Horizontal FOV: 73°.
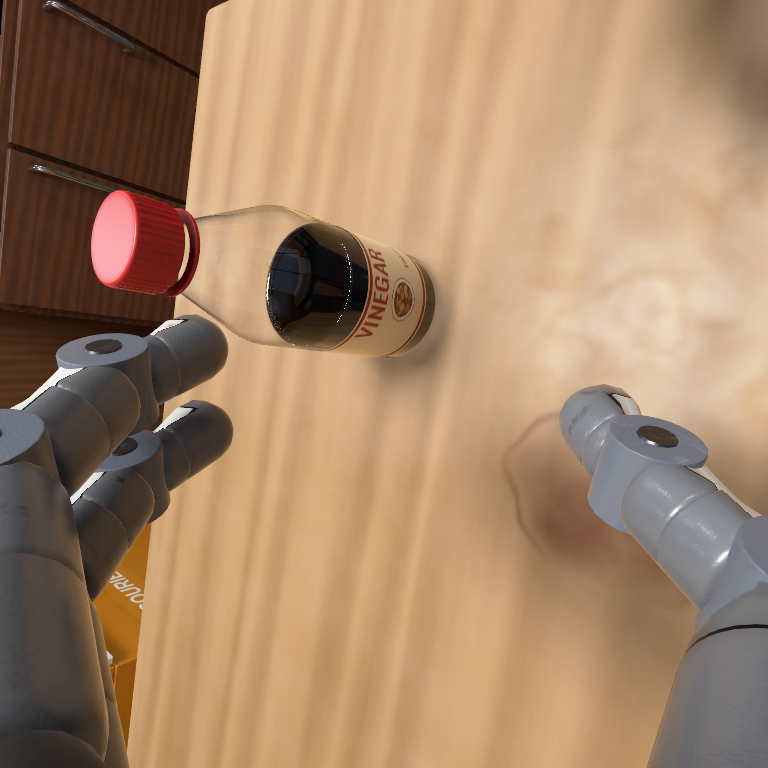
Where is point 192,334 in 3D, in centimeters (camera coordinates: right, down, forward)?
(-4.2, -1.1, 11.3)

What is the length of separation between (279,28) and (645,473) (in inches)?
14.74

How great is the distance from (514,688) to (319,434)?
0.546 feet

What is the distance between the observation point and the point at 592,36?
0.221 m

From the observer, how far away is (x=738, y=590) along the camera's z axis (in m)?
0.074

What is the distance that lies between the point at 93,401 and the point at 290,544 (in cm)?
26.0

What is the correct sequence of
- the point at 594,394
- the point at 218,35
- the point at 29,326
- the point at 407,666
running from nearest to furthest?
the point at 594,394 < the point at 407,666 < the point at 218,35 < the point at 29,326

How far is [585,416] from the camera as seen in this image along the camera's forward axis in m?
0.117

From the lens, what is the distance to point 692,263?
0.196m

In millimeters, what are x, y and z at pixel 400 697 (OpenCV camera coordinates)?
(9, 167, 273)

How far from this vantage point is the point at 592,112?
22.0cm

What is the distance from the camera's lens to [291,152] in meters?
0.334

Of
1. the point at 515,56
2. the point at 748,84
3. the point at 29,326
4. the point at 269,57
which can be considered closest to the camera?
the point at 748,84

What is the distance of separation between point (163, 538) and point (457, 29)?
1.328 ft

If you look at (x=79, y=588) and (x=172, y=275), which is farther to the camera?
(x=172, y=275)

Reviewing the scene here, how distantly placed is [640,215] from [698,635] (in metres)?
0.183

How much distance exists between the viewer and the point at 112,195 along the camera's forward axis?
15.9cm

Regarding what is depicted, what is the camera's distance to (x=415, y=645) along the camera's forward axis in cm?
26.8

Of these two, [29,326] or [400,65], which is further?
[29,326]

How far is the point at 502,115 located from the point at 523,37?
0.115ft

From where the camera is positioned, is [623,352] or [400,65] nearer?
[623,352]

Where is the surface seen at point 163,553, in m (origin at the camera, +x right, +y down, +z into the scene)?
(-0.178, 0.137, 0.415)

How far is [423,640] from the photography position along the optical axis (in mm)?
265
